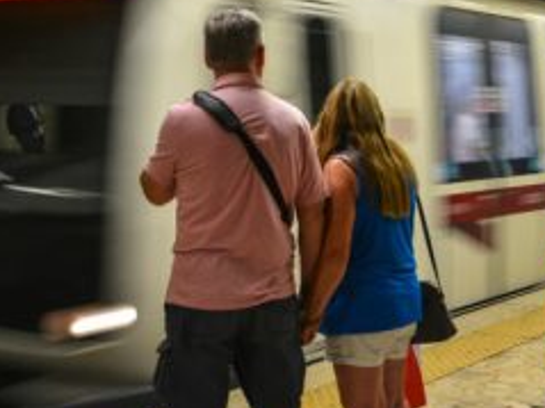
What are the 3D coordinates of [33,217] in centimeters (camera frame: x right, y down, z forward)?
(-107, 6, 483)

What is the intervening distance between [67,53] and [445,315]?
2.24 m

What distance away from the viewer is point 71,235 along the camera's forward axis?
4739 mm

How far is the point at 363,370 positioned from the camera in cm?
333

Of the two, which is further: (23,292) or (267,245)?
(23,292)

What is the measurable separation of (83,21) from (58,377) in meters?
1.60

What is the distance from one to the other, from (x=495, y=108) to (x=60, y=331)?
3.73 m

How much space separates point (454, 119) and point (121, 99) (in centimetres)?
277

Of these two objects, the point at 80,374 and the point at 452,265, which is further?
the point at 452,265

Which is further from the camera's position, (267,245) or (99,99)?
(99,99)

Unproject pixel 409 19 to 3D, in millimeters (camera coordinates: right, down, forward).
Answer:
(862, -1168, 6382)

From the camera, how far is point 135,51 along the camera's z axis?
4.71 metres

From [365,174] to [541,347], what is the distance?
10.4ft

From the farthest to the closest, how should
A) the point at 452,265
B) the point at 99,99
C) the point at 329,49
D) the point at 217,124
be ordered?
the point at 452,265 → the point at 329,49 → the point at 99,99 → the point at 217,124

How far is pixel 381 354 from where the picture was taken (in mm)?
3329

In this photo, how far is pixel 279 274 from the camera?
10.3ft

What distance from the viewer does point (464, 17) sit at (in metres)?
6.90

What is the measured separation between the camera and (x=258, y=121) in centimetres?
306

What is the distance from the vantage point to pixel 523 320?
6.58m

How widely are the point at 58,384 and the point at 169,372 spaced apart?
176 cm

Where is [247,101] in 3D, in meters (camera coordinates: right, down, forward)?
(-0.07, -0.31, 3.08)

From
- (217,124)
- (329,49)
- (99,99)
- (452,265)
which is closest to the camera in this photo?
(217,124)

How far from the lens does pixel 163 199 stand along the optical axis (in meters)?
3.14
